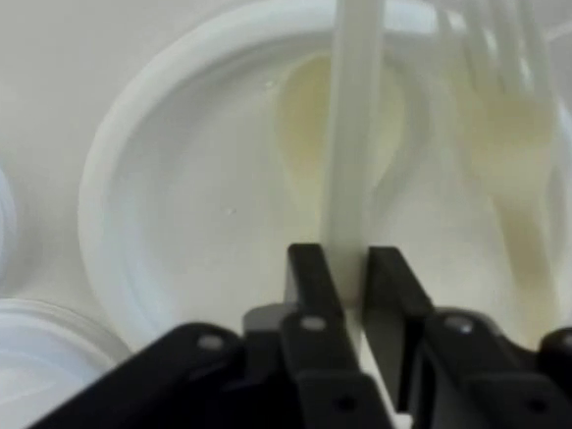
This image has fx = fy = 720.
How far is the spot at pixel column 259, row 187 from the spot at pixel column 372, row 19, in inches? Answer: approximately 3 inches
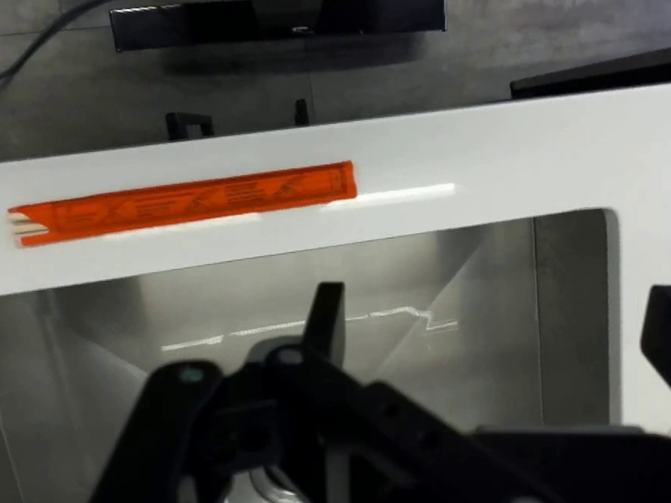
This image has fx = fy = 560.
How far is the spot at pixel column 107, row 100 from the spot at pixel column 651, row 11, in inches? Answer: approximately 48 inches
